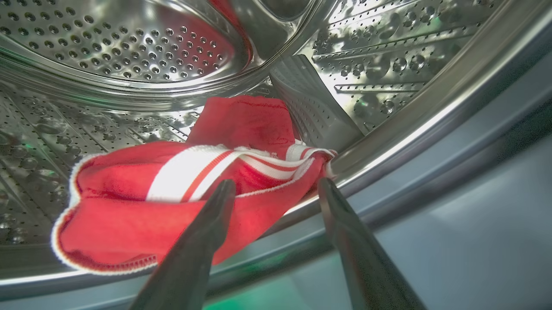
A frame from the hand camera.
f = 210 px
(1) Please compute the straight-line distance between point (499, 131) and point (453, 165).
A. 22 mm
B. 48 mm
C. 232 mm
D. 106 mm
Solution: A
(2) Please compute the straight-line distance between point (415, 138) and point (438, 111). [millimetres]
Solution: 16 mm.
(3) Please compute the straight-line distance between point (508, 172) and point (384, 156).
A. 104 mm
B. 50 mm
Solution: B
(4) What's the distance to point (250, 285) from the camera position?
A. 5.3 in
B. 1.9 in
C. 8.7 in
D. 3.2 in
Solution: A
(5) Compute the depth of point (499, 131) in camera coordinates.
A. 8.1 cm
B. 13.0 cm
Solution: A
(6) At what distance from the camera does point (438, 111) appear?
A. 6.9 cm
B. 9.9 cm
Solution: B
